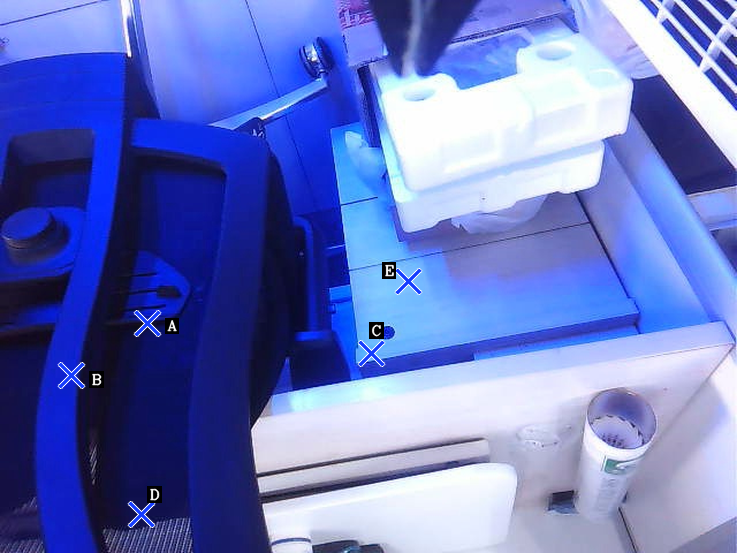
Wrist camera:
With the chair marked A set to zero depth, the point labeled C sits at 12.3 inches.
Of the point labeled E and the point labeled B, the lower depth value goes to the point labeled B.
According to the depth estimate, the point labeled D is 15.2 inches from the camera.
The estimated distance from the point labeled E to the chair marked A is 18.4 inches.
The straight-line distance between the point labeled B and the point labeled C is 18.3 inches.
